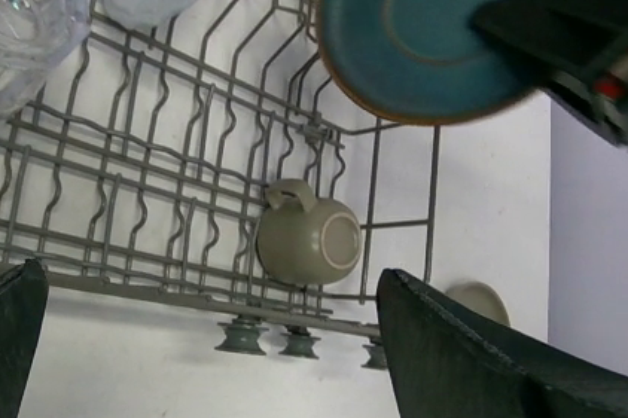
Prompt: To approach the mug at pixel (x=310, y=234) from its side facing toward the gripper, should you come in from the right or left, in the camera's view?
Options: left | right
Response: left

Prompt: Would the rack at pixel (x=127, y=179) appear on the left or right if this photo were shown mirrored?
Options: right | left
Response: right

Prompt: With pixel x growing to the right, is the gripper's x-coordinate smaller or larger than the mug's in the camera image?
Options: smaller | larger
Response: smaller

